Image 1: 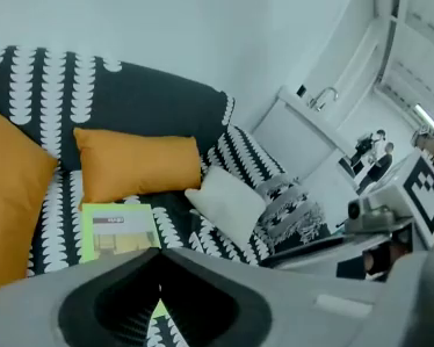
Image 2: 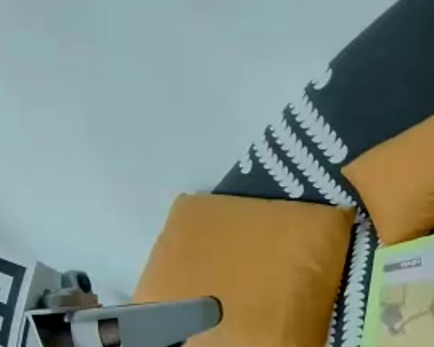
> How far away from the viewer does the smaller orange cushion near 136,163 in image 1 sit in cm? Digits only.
36.6
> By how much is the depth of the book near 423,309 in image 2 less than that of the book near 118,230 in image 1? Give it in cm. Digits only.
11.6
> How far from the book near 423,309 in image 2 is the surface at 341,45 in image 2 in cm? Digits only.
46.5
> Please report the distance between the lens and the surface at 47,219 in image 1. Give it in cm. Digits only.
24.4
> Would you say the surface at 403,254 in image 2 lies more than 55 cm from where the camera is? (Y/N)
N
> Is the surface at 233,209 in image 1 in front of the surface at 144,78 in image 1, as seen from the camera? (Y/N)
N
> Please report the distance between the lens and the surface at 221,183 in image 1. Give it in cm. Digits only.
54.1
